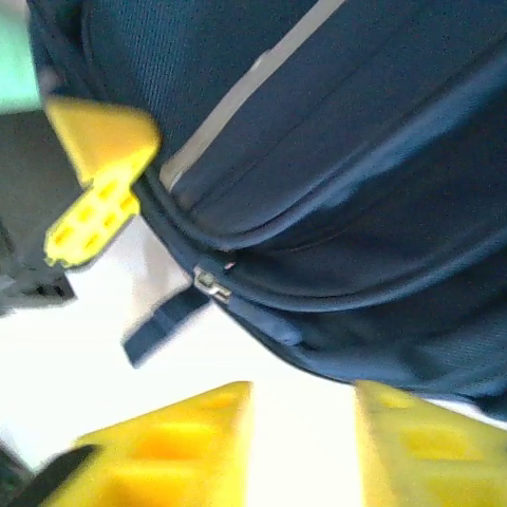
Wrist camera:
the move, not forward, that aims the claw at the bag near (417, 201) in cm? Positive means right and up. (3.9, 2.4)
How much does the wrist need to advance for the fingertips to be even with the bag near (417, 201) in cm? 6.7
